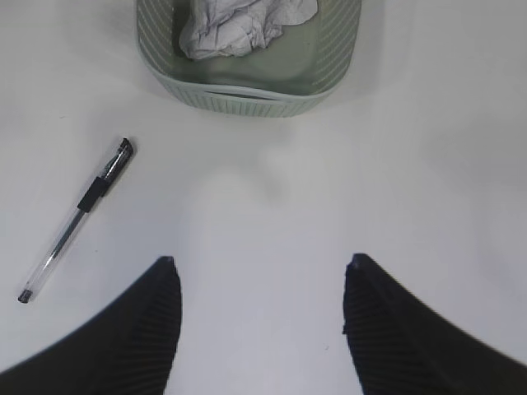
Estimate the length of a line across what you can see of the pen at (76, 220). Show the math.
Actual size ≈ 14.9 cm
Edge pixels: (21, 301), (130, 143)
Size in pixels = √((130 - 21)² + (301 - 143)²) = 192 px
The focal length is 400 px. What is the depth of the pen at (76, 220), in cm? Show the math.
Distance from the camera = focal length · actual size / size in pixels = 400 · 14.9 / 192 = 31.0 cm
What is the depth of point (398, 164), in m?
0.366
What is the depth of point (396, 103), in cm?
37.4
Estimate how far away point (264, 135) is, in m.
0.360
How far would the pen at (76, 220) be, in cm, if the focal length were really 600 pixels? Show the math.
Distance from the camera = focal length · actual size / size in pixels = 600 · 14.9 / 192 = 46.6 cm
